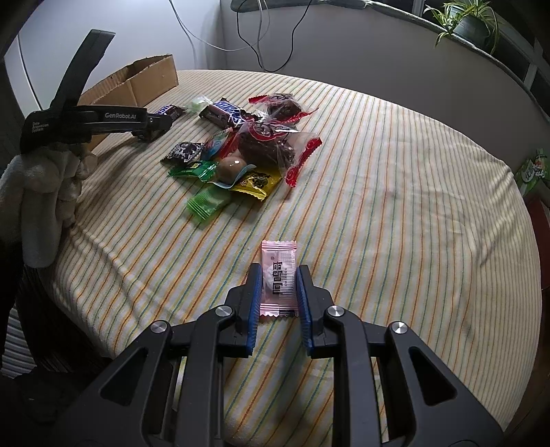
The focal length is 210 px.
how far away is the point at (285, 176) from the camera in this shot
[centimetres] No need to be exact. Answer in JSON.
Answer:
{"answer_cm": 15}
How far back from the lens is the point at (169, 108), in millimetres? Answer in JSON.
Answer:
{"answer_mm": 220}
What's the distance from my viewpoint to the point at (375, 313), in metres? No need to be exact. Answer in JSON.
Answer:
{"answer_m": 0.11}
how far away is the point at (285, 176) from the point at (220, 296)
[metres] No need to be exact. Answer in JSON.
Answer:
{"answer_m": 0.10}
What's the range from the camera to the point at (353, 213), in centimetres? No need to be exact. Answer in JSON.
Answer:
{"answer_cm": 15}
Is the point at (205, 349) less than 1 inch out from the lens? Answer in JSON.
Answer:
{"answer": false}
